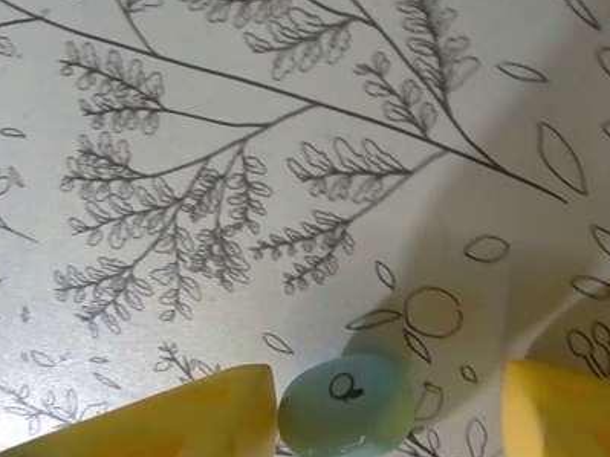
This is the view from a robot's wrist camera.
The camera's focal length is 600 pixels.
the leaf-printed table cloth at [454, 87] approach depth from the jaw tips (millimetres) = 11
TCP lateral offset to the leaf-printed table cloth at [454, 87] (millimetres) = 9 to the right
